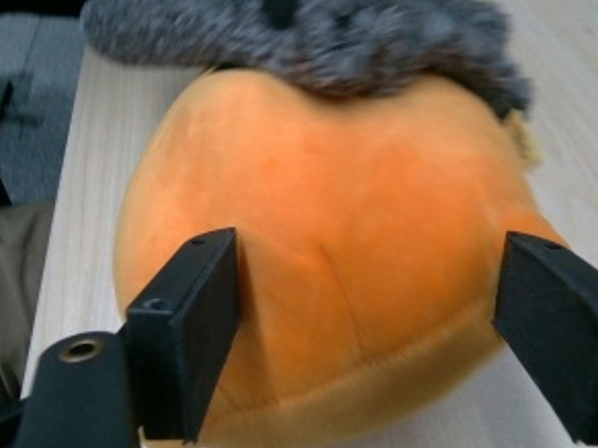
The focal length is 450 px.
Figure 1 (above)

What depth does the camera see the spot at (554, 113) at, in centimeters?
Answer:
around 25.4 centimeters
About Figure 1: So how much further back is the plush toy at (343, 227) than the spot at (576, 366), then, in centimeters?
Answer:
around 2.5 centimeters
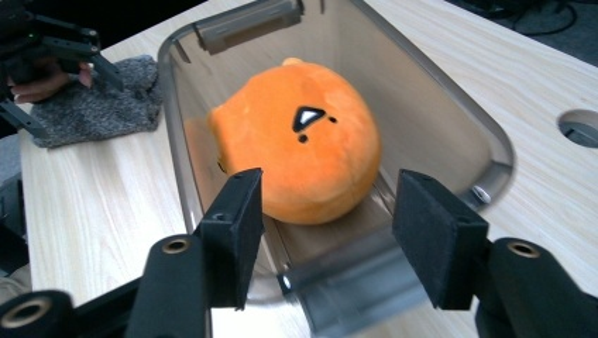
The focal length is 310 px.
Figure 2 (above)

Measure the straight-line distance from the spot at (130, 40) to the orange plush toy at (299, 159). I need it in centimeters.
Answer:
around 47.4 centimeters
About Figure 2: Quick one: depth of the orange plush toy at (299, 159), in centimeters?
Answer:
around 19.9 centimeters
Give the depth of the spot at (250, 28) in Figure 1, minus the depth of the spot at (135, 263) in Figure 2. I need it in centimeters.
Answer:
-16.2 centimeters
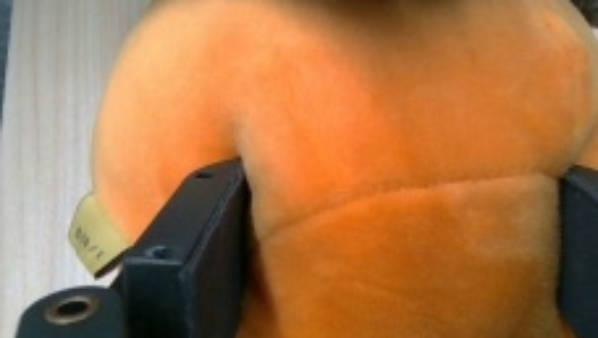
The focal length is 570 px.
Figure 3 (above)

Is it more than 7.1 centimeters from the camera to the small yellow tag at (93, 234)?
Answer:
yes
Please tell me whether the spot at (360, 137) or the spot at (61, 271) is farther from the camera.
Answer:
the spot at (61, 271)
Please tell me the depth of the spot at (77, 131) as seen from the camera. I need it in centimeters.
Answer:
around 21.7 centimeters
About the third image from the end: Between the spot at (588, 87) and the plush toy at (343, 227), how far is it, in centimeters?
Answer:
around 26.2 centimeters
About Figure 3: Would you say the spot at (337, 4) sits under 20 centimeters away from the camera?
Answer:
yes
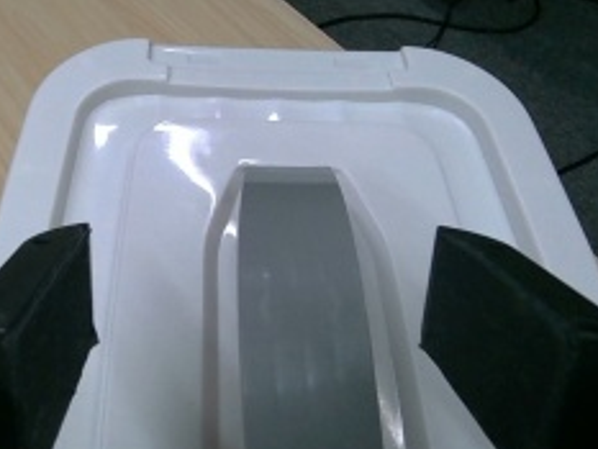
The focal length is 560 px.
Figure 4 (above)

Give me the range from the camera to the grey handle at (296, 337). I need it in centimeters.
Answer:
around 11.1 centimeters
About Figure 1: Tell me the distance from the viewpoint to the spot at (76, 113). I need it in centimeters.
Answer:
around 25.3 centimeters
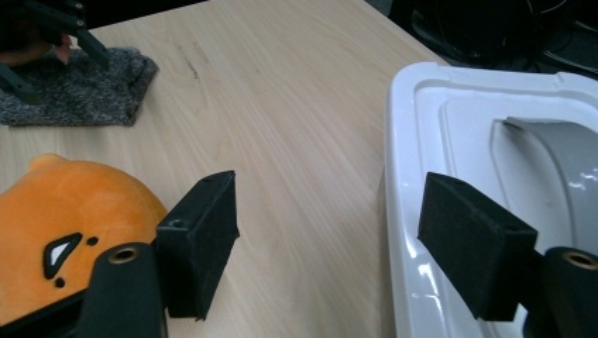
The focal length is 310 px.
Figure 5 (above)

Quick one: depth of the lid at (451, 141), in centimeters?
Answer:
around 19.5 centimeters
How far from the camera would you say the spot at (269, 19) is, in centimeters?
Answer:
around 51.9 centimeters
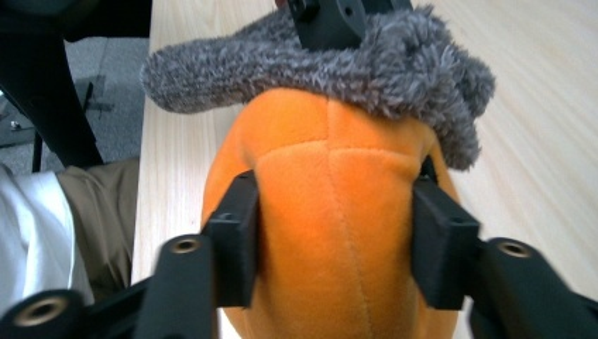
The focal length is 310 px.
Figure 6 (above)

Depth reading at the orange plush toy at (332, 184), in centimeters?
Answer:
around 7.9 centimeters
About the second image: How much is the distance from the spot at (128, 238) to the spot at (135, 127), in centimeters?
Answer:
around 14.4 centimeters
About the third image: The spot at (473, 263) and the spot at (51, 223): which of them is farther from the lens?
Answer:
the spot at (51, 223)
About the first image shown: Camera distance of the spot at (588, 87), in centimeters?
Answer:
around 26.9 centimeters
